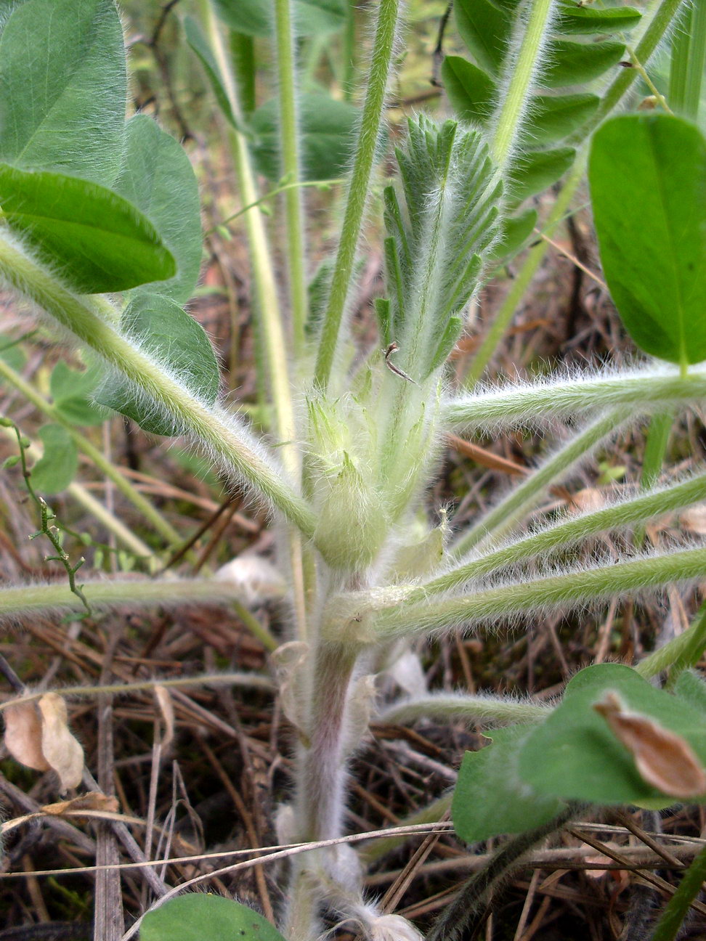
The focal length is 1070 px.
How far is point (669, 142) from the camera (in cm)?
17.2
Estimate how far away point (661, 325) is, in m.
0.190
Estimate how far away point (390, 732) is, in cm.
26.2
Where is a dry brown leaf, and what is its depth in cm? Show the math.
Pixel: (60, 741)
Endpoints: (47, 693), (72, 787)
Size in pixels = √((72 − 47)² + (787 − 693)²) = 97 px
True size ≈ 2.1 cm
Depth = focal length × true size / size in pixels = 1070 × 2.1 / 97 = 23.2 cm
